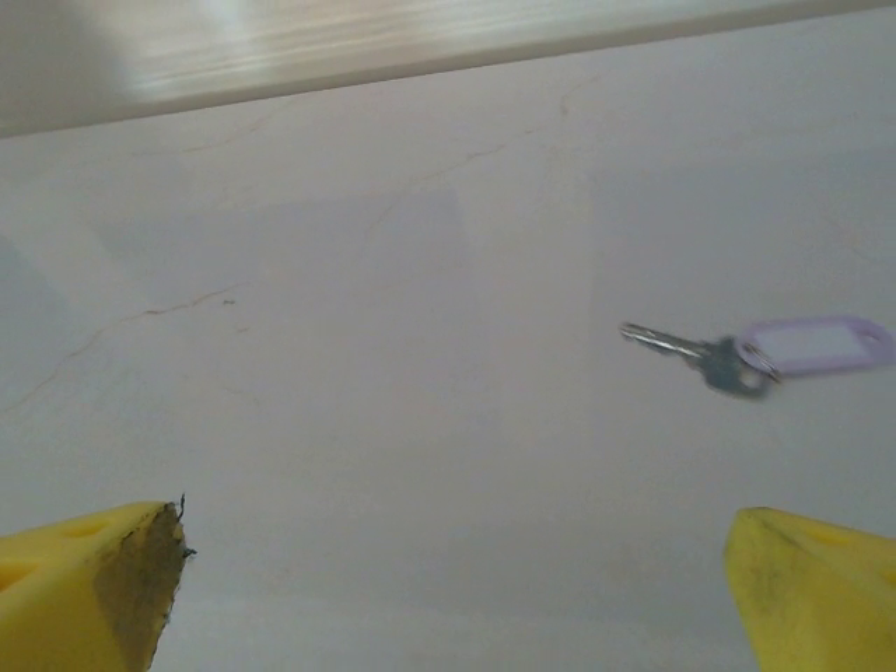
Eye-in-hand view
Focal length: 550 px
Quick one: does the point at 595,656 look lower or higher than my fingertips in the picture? lower
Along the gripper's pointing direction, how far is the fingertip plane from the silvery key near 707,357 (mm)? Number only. 100
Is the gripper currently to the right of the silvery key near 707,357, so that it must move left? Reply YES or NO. NO
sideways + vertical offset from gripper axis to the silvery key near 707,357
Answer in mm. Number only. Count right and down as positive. [90, 21]
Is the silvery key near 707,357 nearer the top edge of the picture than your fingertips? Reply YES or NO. YES
